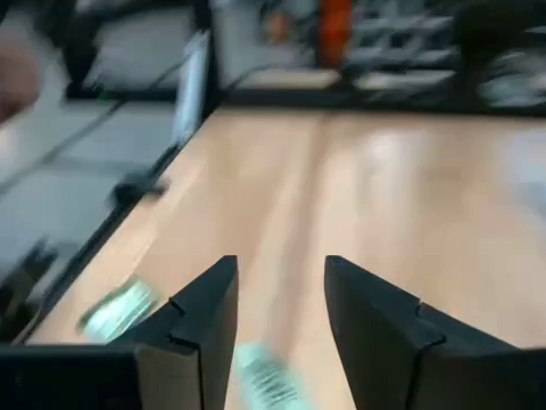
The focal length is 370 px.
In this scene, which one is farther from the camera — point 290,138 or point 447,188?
point 290,138

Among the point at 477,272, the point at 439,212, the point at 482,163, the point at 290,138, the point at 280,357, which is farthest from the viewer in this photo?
the point at 290,138

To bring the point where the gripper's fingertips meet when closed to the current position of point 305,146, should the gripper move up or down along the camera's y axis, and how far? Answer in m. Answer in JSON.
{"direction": "up", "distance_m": 0.093}

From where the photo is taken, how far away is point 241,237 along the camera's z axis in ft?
1.075

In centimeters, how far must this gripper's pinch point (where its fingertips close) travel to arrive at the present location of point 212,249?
21.3

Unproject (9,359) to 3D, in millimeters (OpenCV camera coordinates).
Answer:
(-25, 14, 32)

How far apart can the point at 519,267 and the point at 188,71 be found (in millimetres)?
442

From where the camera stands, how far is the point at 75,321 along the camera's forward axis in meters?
0.257

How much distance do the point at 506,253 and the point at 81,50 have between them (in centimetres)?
63.2

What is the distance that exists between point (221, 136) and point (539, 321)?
0.391m

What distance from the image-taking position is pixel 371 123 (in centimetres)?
50.9

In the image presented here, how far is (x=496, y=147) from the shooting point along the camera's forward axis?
442mm

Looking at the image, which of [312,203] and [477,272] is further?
[312,203]

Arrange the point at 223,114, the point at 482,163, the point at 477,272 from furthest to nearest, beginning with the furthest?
the point at 223,114, the point at 482,163, the point at 477,272

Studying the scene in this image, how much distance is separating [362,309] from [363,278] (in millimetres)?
10

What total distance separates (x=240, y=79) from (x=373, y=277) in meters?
0.597

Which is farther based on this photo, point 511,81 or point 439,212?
point 511,81

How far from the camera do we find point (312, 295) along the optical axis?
0.272 metres

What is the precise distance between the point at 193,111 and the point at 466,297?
398 millimetres

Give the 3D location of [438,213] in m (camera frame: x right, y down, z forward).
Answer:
(0.150, 0.008, 0.346)

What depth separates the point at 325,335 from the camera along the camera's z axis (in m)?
0.246

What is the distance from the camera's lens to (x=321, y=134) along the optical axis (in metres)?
0.491

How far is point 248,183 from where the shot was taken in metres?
0.400

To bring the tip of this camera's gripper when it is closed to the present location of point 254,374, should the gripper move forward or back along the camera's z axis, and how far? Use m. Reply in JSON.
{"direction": "forward", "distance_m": 0.113}

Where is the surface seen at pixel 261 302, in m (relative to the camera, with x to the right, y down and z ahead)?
(-0.009, 0.071, 0.268)

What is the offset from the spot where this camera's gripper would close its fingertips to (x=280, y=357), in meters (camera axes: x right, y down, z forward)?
(0.003, 0.078, 0.123)

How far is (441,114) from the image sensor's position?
52.4 centimetres
